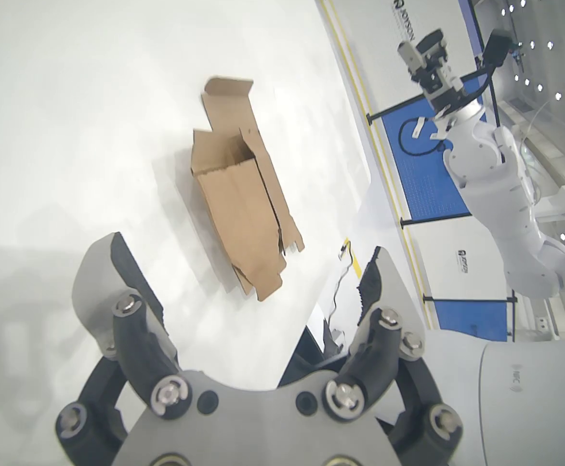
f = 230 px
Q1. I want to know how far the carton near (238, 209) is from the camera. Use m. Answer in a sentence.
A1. The estimated depth of the carton near (238, 209) from the camera is 0.214 meters.

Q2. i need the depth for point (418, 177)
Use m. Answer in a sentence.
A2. By my estimate, point (418, 177) is 2.865 meters from the camera.

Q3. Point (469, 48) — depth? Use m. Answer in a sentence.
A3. Point (469, 48) lies at roughly 2.034 meters from the camera.

